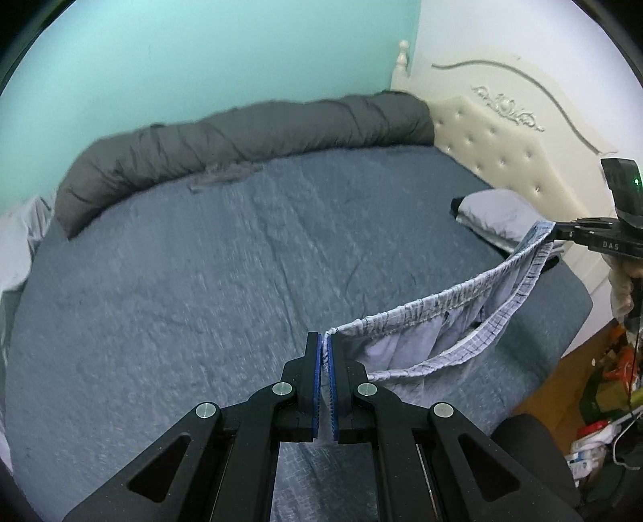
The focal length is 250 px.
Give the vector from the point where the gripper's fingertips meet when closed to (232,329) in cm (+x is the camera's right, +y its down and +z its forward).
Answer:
(-16.8, 6.4, 31.2)

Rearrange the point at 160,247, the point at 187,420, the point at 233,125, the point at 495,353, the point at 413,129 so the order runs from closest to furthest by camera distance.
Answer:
1. the point at 187,420
2. the point at 495,353
3. the point at 160,247
4. the point at 233,125
5. the point at 413,129

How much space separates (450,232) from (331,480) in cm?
69.7

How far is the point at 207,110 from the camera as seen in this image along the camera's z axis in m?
0.855

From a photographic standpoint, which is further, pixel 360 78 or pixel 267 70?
pixel 360 78

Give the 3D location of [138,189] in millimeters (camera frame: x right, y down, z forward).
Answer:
(-646, -306, 663)

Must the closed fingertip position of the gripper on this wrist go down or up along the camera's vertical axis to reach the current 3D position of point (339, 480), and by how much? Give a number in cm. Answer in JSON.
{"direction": "down", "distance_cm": 28.3}

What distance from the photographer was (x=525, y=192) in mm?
711

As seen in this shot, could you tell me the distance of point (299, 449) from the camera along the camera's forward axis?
0.327 metres

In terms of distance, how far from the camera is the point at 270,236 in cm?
60.5

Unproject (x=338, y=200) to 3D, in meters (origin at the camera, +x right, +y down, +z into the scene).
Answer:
(0.048, -0.227, 0.725)

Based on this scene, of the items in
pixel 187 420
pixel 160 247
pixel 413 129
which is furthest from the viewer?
pixel 413 129

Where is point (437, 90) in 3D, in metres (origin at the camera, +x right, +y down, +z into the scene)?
(0.560, -0.906, 0.869)

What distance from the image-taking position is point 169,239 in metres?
0.567

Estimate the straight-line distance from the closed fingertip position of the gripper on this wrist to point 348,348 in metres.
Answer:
0.017

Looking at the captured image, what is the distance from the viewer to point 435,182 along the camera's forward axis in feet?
2.807

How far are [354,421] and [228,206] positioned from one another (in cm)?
70.8

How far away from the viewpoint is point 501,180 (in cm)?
79.8

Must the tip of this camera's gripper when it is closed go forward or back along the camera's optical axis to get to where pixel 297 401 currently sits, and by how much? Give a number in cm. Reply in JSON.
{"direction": "back", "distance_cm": 5.6}

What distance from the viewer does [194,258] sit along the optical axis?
53.6cm

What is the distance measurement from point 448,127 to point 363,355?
122.8 cm

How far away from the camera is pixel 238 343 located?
16.80 inches

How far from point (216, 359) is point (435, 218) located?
0.706m

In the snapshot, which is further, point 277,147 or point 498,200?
point 277,147

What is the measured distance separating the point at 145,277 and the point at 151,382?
25.8 centimetres

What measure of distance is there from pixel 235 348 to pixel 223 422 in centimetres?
38.9

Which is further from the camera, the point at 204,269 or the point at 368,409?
the point at 204,269
